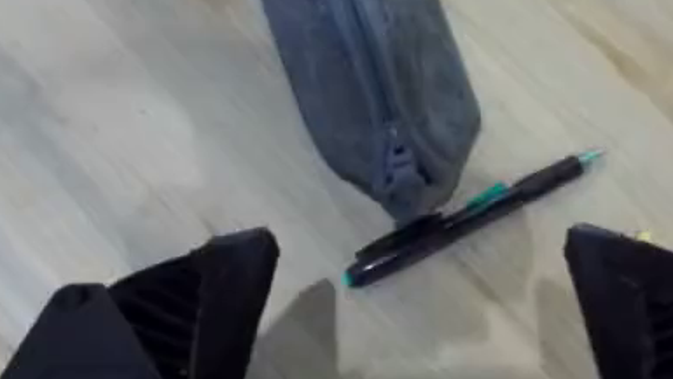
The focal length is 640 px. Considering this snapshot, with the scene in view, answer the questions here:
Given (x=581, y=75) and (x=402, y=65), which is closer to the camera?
(x=402, y=65)

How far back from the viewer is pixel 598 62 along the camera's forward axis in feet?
1.07

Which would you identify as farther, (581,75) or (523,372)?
(581,75)

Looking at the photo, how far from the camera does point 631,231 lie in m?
0.30

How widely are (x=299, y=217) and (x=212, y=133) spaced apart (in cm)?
6.2

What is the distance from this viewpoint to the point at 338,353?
30.3 cm

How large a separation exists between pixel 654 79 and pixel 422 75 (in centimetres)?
14.9

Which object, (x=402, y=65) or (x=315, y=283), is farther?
(x=315, y=283)

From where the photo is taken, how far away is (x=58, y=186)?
1.088ft

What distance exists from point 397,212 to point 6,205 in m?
0.19

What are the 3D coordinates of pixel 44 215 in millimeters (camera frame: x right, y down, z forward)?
(-139, 13, 329)

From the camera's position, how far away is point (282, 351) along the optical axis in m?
0.31

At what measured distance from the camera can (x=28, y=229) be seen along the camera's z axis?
0.33 meters

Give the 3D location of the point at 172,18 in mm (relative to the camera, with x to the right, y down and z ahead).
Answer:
(-84, -89, 347)

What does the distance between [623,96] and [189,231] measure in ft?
0.76

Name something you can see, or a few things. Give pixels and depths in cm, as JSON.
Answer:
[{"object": "slim dark green-black pen", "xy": [467, 220], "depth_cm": 30.4}]

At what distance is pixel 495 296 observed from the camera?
0.30 meters

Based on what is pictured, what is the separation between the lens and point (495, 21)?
1.097 feet
